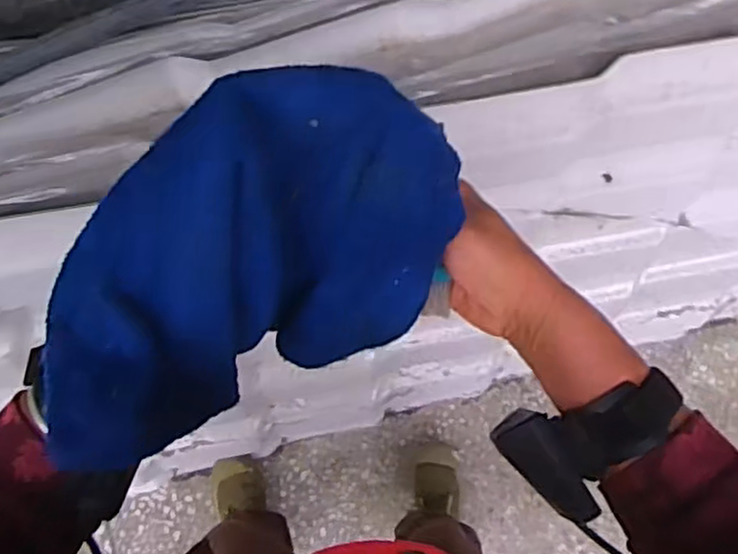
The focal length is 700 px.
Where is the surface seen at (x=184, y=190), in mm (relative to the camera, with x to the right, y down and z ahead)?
(-81, -38, 304)

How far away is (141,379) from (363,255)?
0.125 meters

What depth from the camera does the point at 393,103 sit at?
30.9 cm

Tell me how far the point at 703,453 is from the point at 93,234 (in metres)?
0.335

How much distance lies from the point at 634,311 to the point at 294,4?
3.051ft

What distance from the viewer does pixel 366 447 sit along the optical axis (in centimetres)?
138.5

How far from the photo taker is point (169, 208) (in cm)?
31.1

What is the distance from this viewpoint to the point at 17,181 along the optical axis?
0.625 meters

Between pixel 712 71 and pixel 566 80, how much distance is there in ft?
0.554

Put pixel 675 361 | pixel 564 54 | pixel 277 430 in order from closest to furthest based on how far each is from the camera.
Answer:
1. pixel 564 54
2. pixel 277 430
3. pixel 675 361

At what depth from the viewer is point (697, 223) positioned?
1.065m

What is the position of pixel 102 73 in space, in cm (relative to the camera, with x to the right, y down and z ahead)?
(-23.7, -18.1, 61.1)

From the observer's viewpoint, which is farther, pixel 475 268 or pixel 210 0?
pixel 210 0

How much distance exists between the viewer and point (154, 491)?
1317 mm

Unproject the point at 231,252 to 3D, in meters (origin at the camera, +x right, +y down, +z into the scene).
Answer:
(-0.065, -0.011, 0.332)

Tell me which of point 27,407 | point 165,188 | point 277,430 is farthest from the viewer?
point 277,430

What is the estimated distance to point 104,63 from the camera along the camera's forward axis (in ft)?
1.983

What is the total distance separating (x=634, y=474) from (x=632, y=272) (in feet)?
2.628

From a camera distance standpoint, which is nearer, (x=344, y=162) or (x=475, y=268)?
(x=344, y=162)

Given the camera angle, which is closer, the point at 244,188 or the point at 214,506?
the point at 244,188

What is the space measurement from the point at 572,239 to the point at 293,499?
0.736 metres

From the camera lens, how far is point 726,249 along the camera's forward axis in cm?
118.3

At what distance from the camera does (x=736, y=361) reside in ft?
4.912
